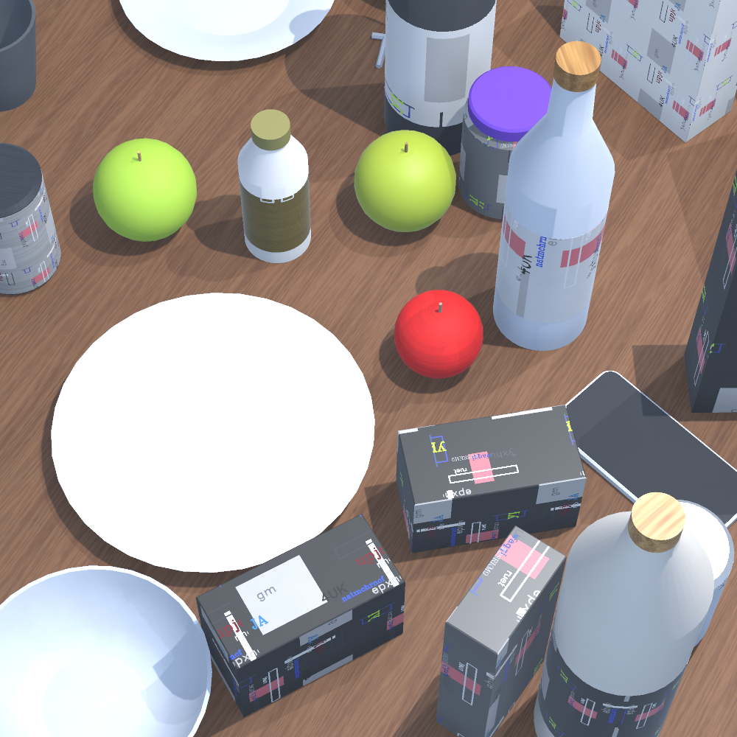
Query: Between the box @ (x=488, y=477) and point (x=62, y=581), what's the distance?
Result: About 0.31 m.
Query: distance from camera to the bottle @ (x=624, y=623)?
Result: About 1.03 m.
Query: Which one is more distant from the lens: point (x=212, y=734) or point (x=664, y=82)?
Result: Point (x=664, y=82).
